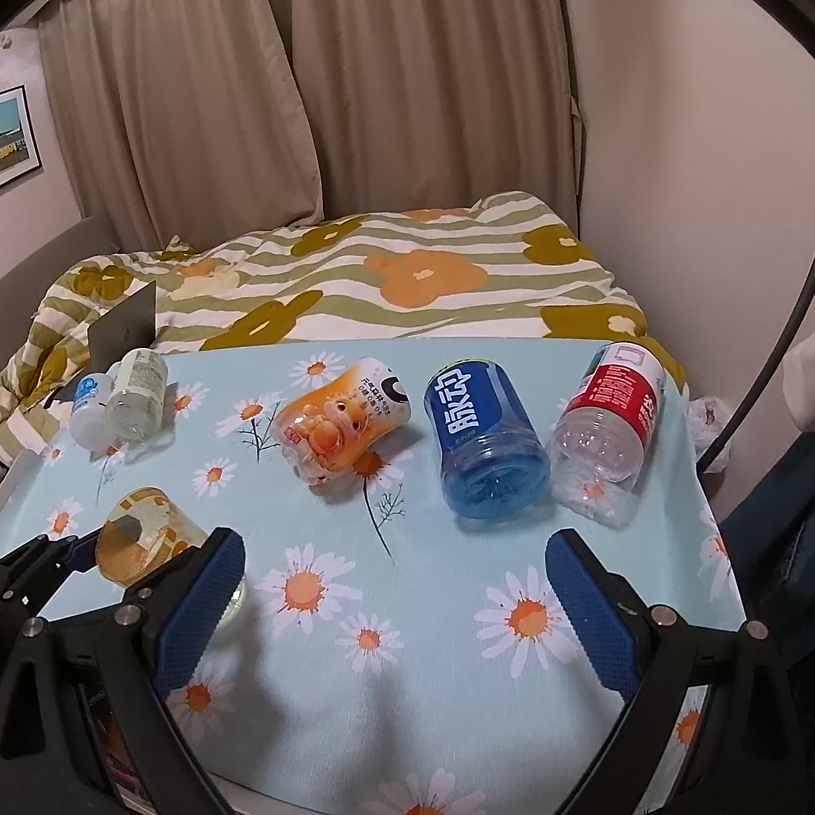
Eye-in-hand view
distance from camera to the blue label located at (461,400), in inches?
About 9 inches.
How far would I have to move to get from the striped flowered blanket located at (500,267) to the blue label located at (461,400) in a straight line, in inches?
About 29 inches.
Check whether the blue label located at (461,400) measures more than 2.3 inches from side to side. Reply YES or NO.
NO.
